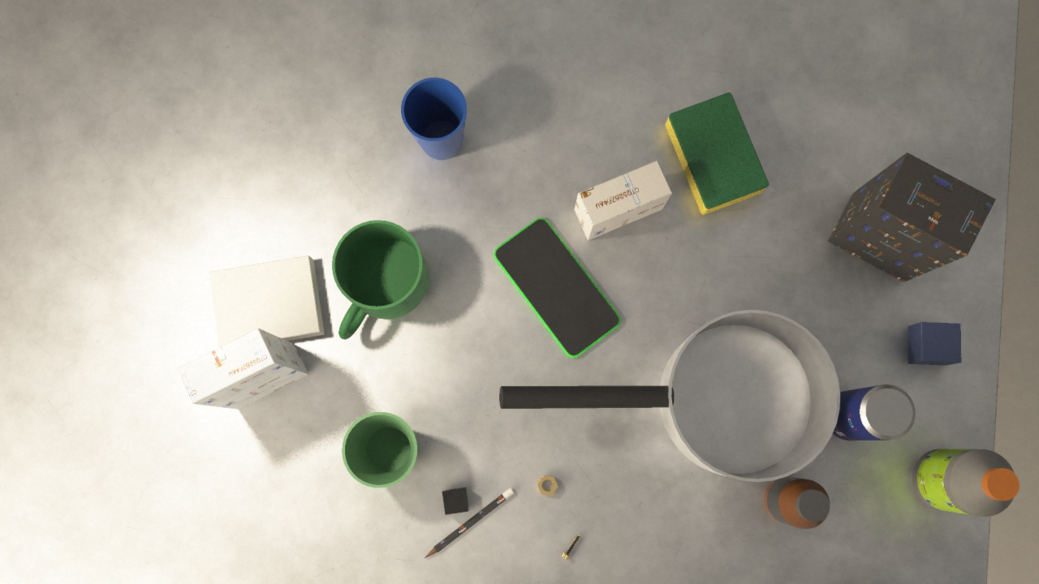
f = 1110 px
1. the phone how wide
70 mm.
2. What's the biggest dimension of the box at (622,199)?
100 mm.
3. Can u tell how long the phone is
148 mm.
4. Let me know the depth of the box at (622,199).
1136 mm.
